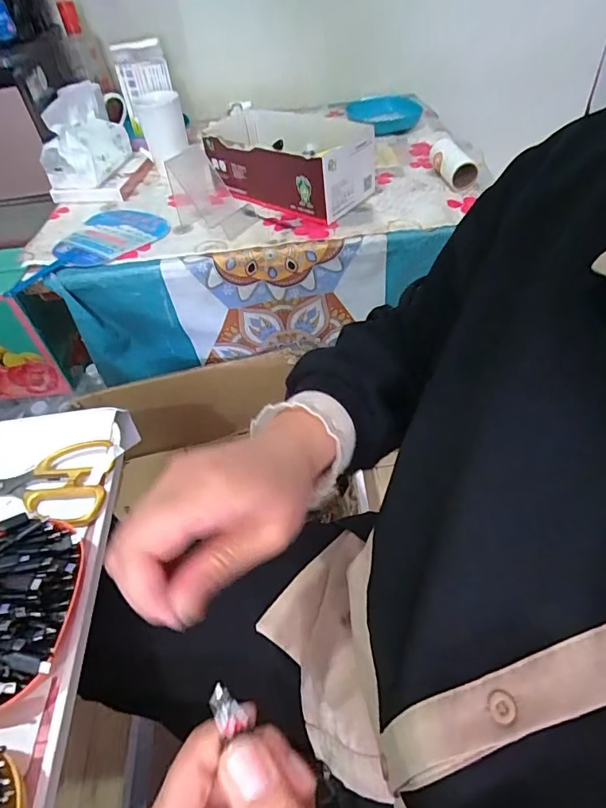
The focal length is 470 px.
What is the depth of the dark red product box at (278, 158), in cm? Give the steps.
Edges: (202, 133), (375, 181)
Real size ≈ 28.1 cm
Size in the image = √((375 − 202)² + (181 − 133)²) = 180 px
Depth = focal length × real size ÷ size in the image = 470 × 28.1 ÷ 180 = 73.4 cm
